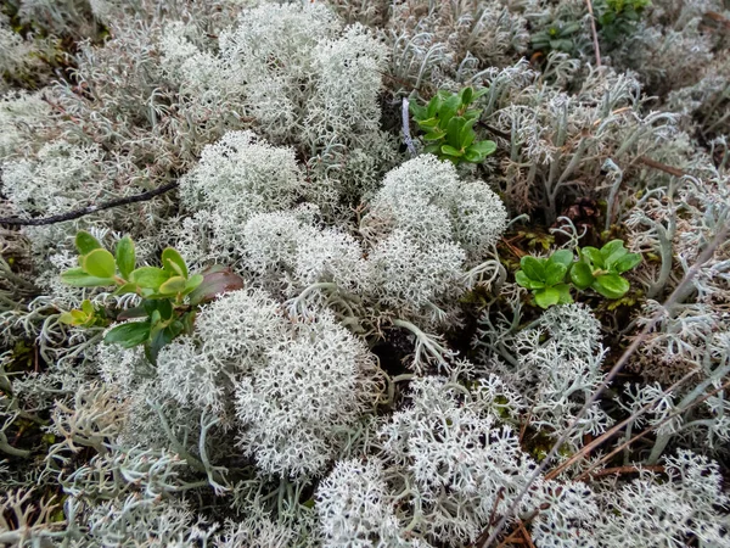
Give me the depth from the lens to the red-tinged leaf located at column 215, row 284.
198 mm

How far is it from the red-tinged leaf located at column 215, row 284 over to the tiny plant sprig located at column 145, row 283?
23 mm

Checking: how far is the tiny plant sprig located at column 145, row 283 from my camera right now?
180 mm

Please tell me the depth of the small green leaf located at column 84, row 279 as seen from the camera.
175 mm

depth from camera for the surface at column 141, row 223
232 mm

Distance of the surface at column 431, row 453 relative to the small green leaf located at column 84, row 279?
101 mm

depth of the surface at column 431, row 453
176 mm

